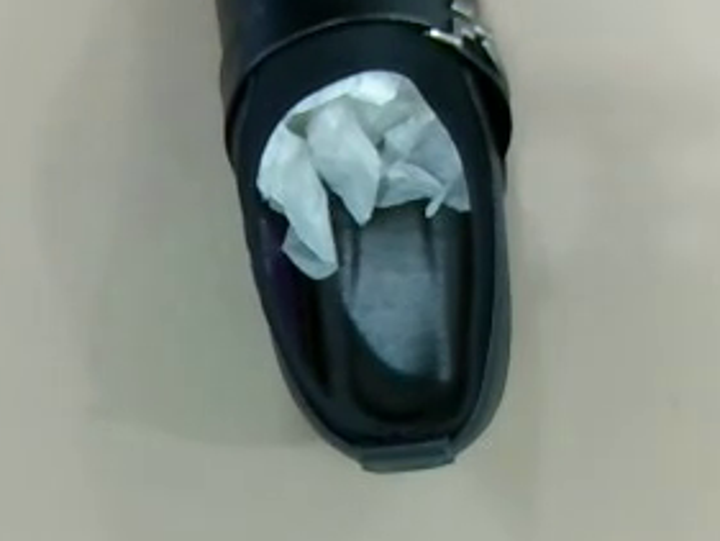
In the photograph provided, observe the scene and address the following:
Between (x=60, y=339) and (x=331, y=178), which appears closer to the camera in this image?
(x=331, y=178)

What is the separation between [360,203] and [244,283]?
3.75 inches

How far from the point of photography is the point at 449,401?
0.253 m

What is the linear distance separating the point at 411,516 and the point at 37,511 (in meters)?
0.150

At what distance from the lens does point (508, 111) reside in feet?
0.869

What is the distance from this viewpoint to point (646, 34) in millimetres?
328

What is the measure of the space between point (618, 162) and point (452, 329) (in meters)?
0.116

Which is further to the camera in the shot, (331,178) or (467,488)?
(467,488)

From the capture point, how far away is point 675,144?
33.1 cm

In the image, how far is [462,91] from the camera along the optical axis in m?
0.249

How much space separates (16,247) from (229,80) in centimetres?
13.4

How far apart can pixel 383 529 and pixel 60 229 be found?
0.552ft

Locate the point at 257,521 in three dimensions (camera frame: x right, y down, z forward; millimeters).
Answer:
(-39, 96, 348)

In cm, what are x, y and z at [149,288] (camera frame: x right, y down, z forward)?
(-7.8, 0.6, 34.2)

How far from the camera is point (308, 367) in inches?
9.99

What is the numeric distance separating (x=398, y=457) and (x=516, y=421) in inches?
3.83

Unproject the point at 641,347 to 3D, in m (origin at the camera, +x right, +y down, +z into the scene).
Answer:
(0.105, 0.027, 0.338)

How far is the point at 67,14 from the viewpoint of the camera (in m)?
0.334

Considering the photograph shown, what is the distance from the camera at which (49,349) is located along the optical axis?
0.345 metres

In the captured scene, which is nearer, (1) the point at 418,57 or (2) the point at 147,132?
(1) the point at 418,57

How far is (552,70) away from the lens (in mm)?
331
